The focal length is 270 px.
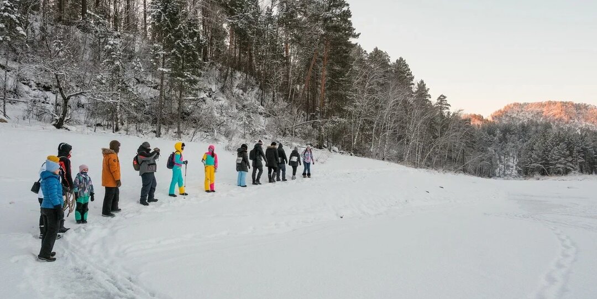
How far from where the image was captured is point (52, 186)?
4.42 meters

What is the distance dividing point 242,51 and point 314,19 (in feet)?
37.6

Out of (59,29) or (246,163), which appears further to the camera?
(59,29)

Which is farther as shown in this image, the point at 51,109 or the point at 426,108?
the point at 426,108

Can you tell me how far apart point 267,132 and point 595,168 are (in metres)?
99.4

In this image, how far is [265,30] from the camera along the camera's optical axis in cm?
2936

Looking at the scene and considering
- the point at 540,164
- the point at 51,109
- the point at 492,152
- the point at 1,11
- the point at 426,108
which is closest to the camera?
the point at 1,11

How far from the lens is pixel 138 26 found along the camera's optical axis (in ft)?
78.5

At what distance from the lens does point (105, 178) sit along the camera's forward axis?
6781 mm

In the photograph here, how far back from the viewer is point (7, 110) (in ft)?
48.8

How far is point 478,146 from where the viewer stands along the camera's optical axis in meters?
76.6

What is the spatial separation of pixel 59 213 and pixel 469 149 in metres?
74.0

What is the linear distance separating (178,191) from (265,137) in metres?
15.2

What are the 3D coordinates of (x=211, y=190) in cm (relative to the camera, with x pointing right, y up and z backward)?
(-322, -151, -1006)

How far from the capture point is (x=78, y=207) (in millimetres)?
6125

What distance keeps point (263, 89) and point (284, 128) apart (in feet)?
20.0

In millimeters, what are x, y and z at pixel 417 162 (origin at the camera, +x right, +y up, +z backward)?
(15695, -1712, -35625)

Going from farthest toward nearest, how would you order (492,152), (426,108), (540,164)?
1. (492,152)
2. (540,164)
3. (426,108)

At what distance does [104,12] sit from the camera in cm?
2158

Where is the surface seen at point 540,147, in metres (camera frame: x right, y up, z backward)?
(60.34, 0.48, -67.31)

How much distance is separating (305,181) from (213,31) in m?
23.4

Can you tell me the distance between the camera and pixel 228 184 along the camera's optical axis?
1142 centimetres

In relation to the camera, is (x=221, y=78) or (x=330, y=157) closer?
(x=330, y=157)
